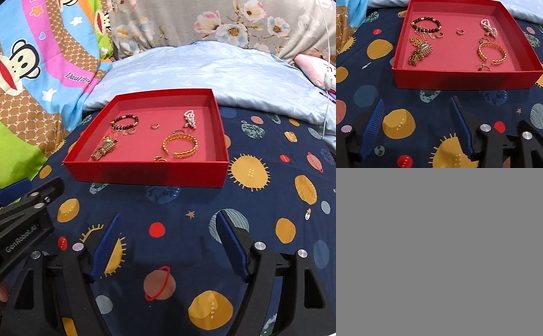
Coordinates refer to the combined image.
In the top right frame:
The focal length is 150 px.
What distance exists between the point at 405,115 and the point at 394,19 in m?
0.251

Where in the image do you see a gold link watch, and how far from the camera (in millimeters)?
[421, 53], 252 millimeters

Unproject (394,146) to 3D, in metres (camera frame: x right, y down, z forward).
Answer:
(-0.055, 0.084, 0.177)

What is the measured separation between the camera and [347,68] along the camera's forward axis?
23.7 cm

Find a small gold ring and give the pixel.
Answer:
(460,31)

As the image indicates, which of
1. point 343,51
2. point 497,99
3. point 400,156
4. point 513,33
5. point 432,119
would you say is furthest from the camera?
point 513,33

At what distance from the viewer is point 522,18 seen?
0.368 m

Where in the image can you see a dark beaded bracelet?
[426, 24]

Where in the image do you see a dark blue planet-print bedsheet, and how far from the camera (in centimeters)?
(398,147), 17.6 centimeters

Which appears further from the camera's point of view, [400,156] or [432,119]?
[432,119]

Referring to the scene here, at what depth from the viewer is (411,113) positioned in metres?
0.205

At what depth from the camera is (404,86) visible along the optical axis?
220 millimetres

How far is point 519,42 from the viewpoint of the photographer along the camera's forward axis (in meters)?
0.271

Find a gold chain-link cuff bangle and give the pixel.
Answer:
(491, 53)

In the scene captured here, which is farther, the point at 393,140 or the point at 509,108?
the point at 509,108

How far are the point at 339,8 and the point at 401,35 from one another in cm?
21.8

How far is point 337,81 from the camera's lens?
219 mm

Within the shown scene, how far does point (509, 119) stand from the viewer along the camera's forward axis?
0.210 meters

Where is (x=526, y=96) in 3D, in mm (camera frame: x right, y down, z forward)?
(157, 28, 233)

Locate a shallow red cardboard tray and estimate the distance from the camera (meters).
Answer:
[466, 76], 0.198 meters

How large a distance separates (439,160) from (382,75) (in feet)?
0.531

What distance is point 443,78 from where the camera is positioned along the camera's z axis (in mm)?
202

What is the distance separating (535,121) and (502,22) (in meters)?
0.250
